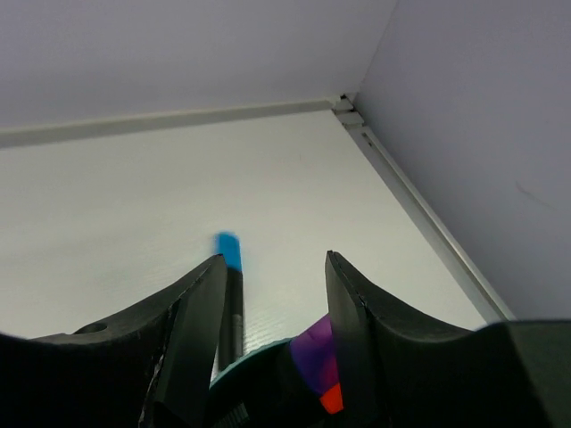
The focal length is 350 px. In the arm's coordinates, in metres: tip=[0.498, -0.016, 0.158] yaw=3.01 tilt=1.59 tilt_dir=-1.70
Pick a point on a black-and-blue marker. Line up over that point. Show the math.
Black-and-blue marker: at (230, 343)
Where the gripper would land: (246, 362)
Gap right in the picture ≈ -0.012 m
Gap up in the picture ≈ 0.008 m
Picture right, in the arm's axes = (cos(yaw), sin(yaw)) = (cos(3.01), sin(3.01)) = (-0.991, 0.131)
Picture up, in the arm's axes = (-sin(yaw), cos(yaw)) = (-0.131, -0.991)
Move = gap right × picture right + gap up × picture up = -0.012 × (-0.991, 0.131) + 0.008 × (-0.131, -0.991) = (0.011, -0.009) m
Target = tip + move = (0.498, -0.016) + (0.011, -0.009) = (0.509, -0.025) m
Distance to move = √(0.011² + (-0.009)²) = 0.014 m
Already lined up (within 0.02 m)? 0.014 < 0.02, so yes
